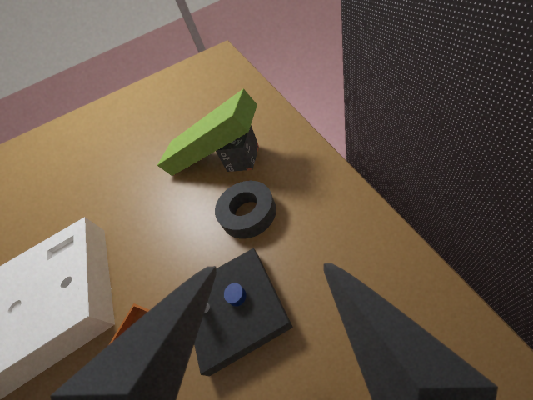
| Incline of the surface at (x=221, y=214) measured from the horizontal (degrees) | 0 degrees |
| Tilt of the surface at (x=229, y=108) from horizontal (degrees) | 24 degrees |
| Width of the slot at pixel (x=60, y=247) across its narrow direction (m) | 0.016 m |
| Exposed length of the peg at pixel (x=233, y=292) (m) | 0.010 m |
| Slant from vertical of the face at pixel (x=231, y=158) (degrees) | 0 degrees |
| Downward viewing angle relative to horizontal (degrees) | 49 degrees |
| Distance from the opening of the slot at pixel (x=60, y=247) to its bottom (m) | 0.006 m |
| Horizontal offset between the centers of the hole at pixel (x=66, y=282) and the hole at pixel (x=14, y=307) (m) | 0.055 m |
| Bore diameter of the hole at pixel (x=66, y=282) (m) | 0.012 m |
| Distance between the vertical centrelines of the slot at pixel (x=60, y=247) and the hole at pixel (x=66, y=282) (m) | 0.055 m |
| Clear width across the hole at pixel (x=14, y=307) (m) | 0.014 m |
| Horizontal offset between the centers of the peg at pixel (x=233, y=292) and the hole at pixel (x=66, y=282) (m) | 0.179 m |
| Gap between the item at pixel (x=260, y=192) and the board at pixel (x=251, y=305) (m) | 0.022 m |
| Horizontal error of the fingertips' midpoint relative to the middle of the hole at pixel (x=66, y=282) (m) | 0.220 m |
